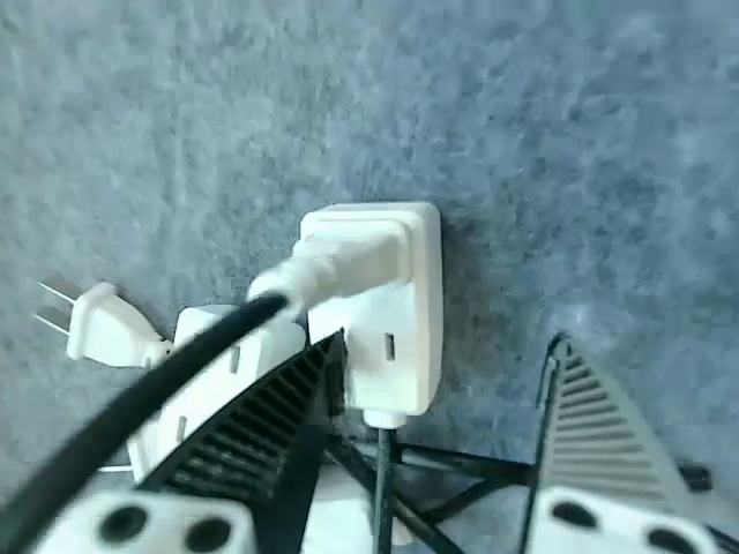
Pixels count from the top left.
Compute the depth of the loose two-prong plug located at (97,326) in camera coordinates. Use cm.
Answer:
roughly 15.2 cm
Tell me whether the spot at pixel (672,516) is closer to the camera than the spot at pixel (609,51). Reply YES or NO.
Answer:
YES
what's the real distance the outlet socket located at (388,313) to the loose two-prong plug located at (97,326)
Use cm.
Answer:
roughly 9.0 cm
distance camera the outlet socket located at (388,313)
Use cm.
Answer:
roughly 11.7 cm
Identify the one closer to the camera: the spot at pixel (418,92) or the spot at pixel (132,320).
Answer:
the spot at pixel (418,92)
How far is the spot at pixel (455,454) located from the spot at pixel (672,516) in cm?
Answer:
roughly 6.9 cm
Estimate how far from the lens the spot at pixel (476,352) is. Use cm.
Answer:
roughly 13.6 cm
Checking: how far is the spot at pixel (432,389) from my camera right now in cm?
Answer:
roughly 12.5 cm
